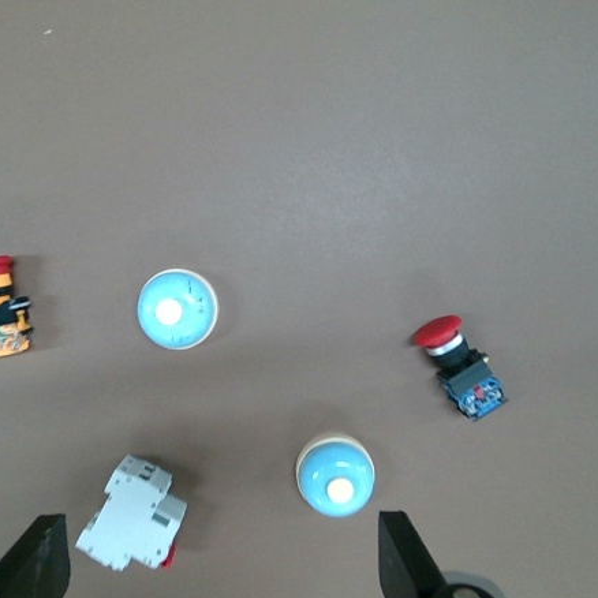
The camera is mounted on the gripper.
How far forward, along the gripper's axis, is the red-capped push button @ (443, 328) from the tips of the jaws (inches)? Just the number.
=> 9.4
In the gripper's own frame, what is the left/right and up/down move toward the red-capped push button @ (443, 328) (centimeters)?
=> 15.4 to the right, 3.3 up
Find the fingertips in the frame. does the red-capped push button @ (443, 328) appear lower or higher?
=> higher
